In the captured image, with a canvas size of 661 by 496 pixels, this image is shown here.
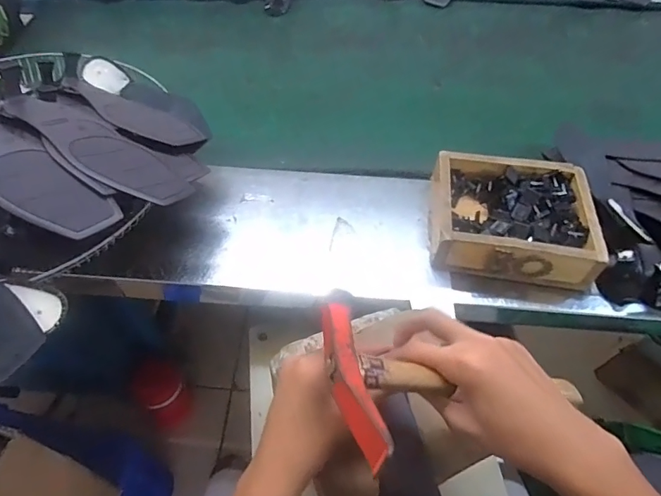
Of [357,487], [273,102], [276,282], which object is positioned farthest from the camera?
[273,102]

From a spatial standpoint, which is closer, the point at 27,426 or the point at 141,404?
the point at 27,426

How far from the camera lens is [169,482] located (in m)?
1.093

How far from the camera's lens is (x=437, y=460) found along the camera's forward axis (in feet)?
1.351

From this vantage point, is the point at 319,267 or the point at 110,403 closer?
the point at 319,267

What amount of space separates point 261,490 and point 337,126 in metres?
0.557

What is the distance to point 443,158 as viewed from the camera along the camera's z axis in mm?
590

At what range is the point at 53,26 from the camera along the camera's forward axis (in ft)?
3.242

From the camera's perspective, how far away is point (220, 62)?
0.866m

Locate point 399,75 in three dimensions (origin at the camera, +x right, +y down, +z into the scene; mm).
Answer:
(124, -314, 823)

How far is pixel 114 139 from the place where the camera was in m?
0.499

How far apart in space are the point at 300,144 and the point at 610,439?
55.0 cm

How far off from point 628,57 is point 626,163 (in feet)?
1.169

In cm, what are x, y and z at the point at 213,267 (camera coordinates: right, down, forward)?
(-14.2, 2.3, 55.1)

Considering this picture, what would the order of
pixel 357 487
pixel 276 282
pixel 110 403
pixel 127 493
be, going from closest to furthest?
1. pixel 357 487
2. pixel 276 282
3. pixel 127 493
4. pixel 110 403

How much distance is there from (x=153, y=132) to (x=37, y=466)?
18.10 inches

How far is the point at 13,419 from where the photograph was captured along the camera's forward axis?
90.5cm

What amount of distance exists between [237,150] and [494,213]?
0.393m

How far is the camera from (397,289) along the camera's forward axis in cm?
54.7

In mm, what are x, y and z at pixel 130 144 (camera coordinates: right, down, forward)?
(-228, -118, 504)

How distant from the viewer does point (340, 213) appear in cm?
60.5

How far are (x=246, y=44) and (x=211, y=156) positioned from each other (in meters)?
0.334

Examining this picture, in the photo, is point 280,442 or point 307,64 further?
point 307,64
